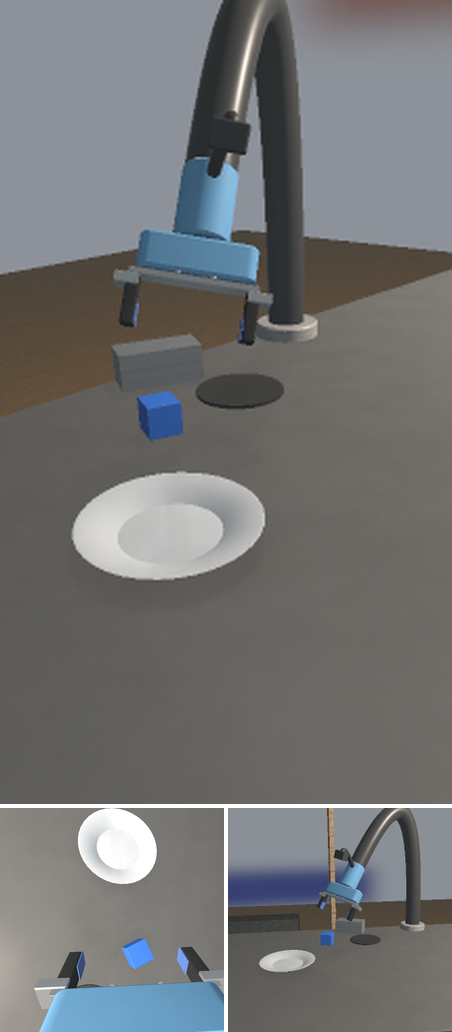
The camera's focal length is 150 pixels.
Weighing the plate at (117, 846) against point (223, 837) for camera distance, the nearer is the plate at (117, 846).
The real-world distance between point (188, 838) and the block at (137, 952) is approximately 11 inches.
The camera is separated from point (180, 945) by 11 inches.
